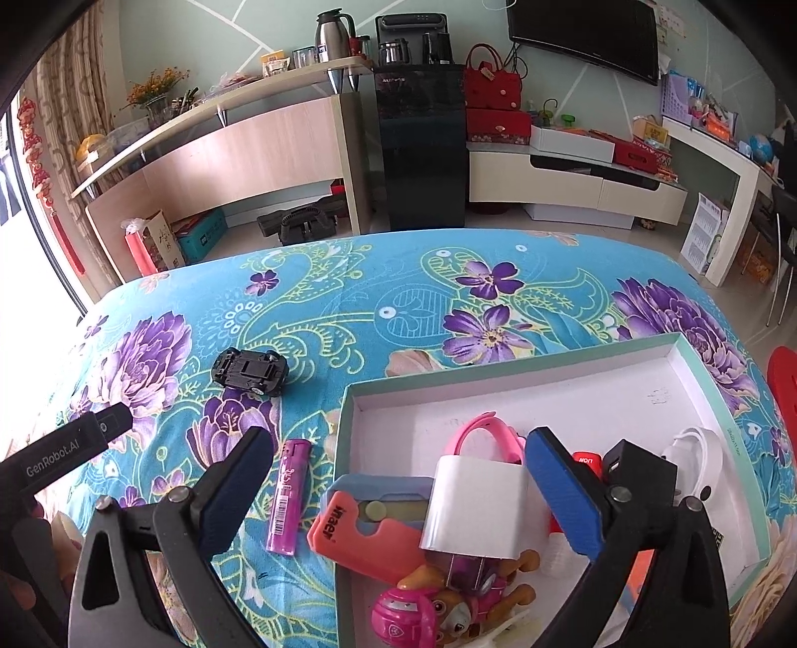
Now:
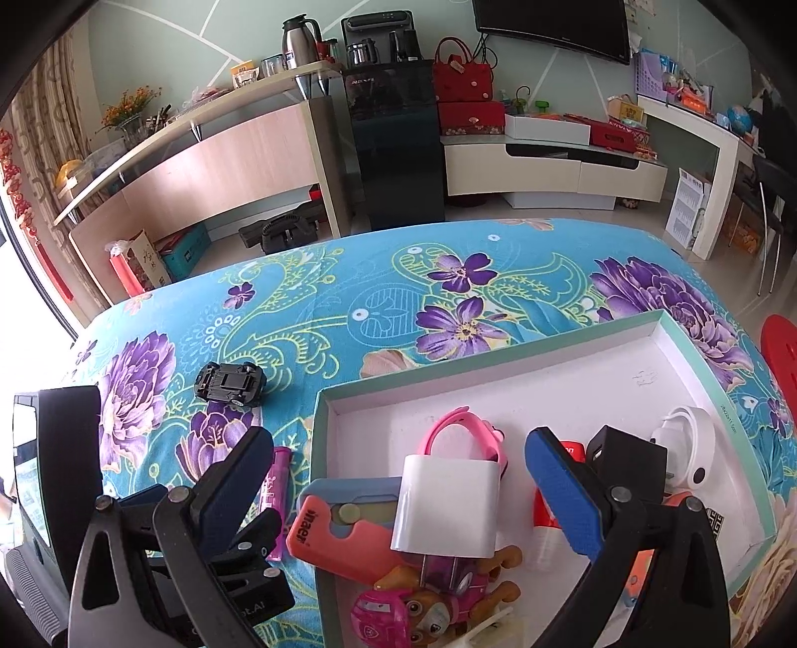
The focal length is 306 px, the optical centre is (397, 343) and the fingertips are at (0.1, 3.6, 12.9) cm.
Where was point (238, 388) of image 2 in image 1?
[259, 376]
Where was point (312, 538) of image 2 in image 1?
[338, 534]
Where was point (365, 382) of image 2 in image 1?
[393, 380]
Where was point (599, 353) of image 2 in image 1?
[618, 369]
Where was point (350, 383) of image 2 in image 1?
[378, 380]
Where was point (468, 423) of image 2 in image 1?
[494, 428]
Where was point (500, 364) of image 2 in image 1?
[524, 373]
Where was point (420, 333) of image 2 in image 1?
[446, 336]
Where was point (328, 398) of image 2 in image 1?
[354, 394]
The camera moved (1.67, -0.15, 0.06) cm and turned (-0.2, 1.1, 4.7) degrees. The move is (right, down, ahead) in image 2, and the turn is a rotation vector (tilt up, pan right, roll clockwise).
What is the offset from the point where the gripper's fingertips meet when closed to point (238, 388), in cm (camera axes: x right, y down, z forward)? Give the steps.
Same point in image 1: (259, 376)
Lens distortion: too large to triangulate
Depth ≈ 20.9 cm
Right of the camera ≈ -12.1 cm
Down from the camera ≈ 3.5 cm
Offset = (right, down, depth) - fingertips = (-12.1, 3.5, 20.9) - (0.1, 3.6, 12.9) = (-12.2, -0.1, 8.0) cm
If I closed now, would that point be between the fingertips? no
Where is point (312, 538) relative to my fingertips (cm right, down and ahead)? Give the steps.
Same point in image 1: (338, 534)
Lens distortion: too large to triangulate
Depth ≈ 11.1 cm
Right of the camera ≈ -3.7 cm
Down from the camera ≈ 8.6 cm
Offset = (right, down, depth) - fingertips = (-3.7, 8.6, 11.1) - (0.1, 3.6, 12.9) = (-3.8, 5.0, -1.8) cm
If I closed now, would that point be between the fingertips? no
